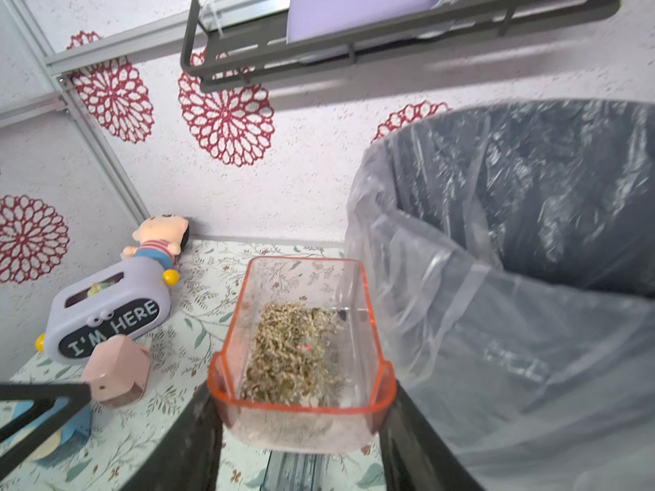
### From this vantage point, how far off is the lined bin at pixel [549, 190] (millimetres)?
267

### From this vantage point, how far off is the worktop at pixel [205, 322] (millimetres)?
503

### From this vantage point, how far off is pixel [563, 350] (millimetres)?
132

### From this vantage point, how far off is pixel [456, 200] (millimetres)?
272

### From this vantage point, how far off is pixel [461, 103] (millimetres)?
436

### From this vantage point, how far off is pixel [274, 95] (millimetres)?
487

